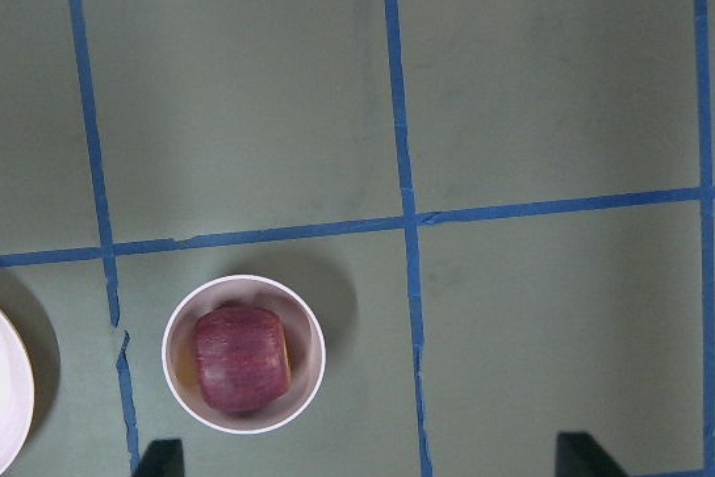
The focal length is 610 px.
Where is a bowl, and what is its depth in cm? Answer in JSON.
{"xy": [255, 291], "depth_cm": 47.4}
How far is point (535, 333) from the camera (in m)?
0.495
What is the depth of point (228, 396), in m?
0.446
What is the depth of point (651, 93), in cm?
47.2
